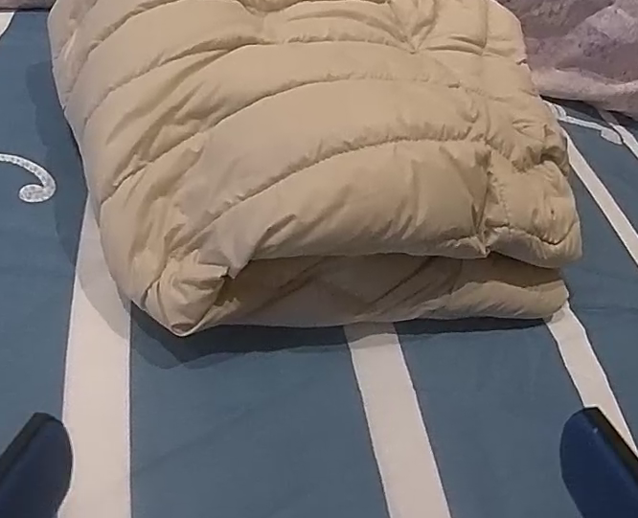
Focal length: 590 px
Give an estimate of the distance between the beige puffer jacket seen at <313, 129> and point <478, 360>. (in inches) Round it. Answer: 6 inches
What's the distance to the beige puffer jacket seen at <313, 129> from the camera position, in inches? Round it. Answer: 10 inches
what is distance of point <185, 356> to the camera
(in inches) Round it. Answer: 10 inches
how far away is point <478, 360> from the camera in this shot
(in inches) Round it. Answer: 12 inches
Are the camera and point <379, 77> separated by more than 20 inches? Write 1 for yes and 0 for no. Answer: 0
